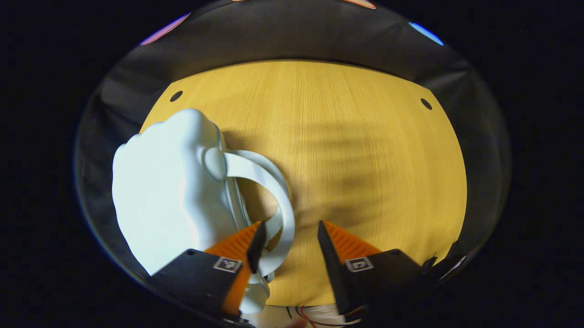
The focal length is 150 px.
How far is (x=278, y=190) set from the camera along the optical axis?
0.156 metres

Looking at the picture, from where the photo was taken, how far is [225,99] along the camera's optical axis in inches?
10.72

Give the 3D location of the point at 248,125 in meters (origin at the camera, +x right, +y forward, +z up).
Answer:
(-0.080, 0.253, 0.086)

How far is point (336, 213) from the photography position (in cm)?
21.7

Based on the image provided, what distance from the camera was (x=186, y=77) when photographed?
30.7 cm

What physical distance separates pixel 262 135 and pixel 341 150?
14.2 centimetres

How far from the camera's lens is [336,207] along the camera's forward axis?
21.9 centimetres

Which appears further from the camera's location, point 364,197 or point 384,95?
point 384,95

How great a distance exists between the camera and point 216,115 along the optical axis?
25.9cm

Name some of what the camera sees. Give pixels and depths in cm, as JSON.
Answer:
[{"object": "small white suitcase", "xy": [169, 200], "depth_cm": 10.6}, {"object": "wooden table", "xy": [365, 150], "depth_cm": 24.7}]

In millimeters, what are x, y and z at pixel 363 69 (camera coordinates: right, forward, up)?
(221, 315, 340)

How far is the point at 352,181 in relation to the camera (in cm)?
23.0

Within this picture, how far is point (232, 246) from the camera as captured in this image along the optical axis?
80 millimetres

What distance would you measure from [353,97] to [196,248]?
0.401 m

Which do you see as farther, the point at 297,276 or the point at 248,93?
the point at 248,93

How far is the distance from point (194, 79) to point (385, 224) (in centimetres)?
65.6

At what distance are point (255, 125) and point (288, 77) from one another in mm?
177

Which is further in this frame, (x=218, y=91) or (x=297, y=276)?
(x=218, y=91)
